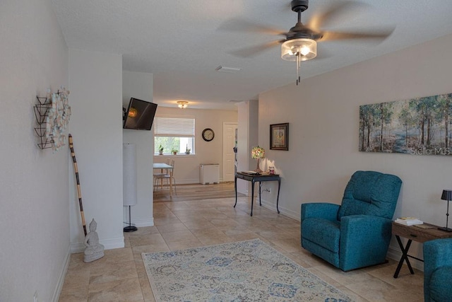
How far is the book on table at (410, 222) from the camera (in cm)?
285.0
